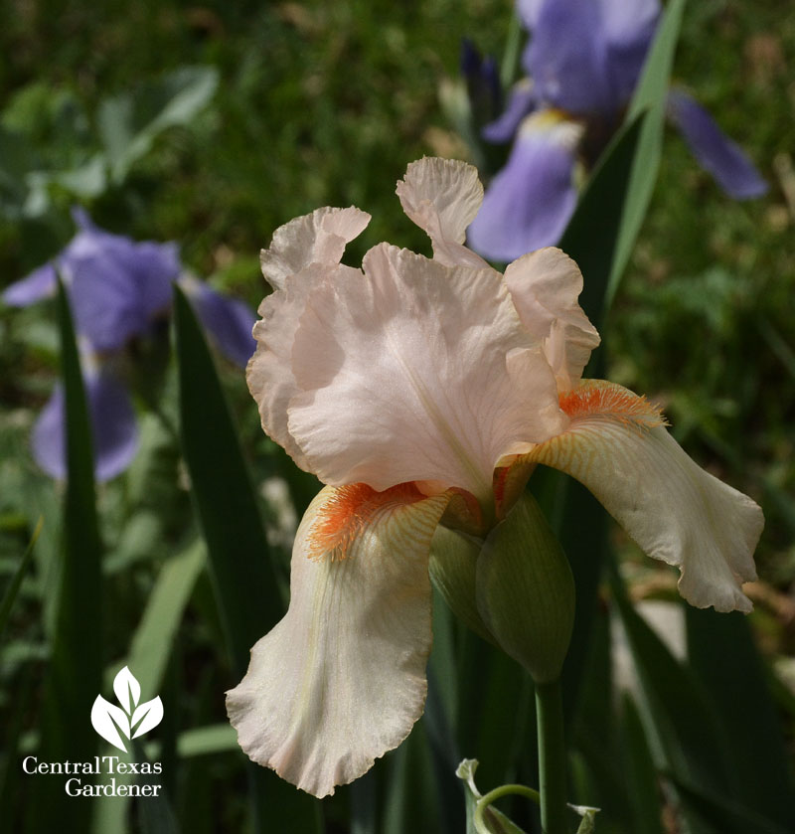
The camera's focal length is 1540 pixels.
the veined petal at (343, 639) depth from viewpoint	0.327 m
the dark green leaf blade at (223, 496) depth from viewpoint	0.453 m
